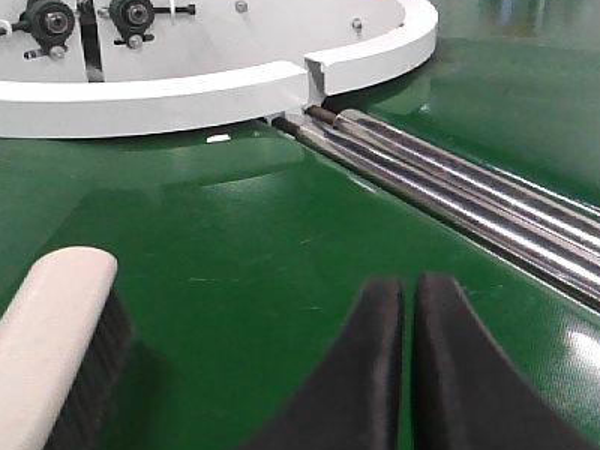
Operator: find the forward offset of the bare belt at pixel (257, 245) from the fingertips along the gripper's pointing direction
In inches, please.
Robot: About 12.0 in
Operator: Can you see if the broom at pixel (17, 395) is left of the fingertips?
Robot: Yes
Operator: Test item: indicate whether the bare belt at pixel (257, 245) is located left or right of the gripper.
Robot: Left
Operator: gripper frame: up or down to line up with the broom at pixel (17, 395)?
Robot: Down
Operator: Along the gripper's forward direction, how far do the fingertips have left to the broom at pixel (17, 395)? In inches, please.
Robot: About 4.3 in
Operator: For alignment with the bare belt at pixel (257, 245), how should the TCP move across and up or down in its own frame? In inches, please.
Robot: Left by 3.5 in, then down by 5.9 in
